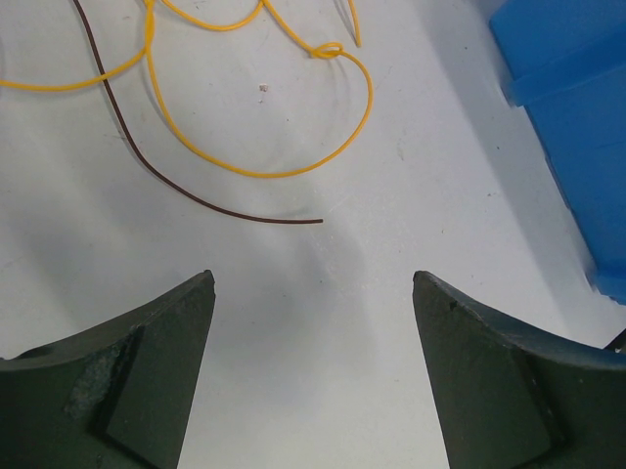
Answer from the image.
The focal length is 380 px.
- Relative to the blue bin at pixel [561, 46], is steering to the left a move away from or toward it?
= away from
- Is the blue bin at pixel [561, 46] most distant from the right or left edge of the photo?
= left
